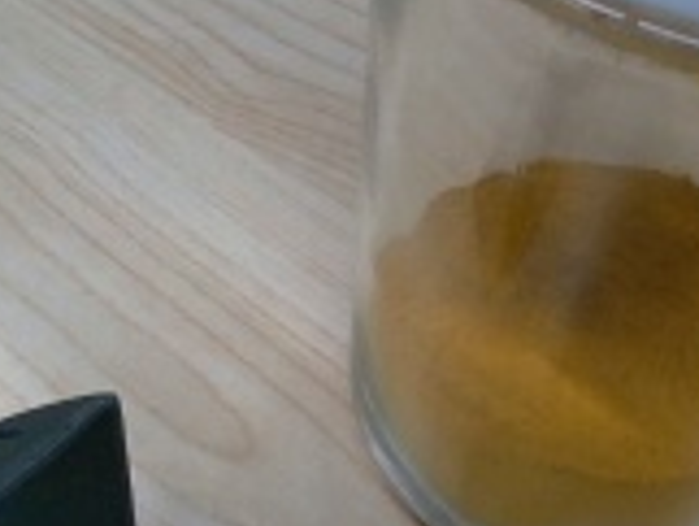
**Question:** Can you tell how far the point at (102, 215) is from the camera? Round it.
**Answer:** 19 cm

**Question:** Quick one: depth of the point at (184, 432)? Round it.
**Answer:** 15 cm

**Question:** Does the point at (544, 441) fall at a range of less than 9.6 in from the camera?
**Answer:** yes

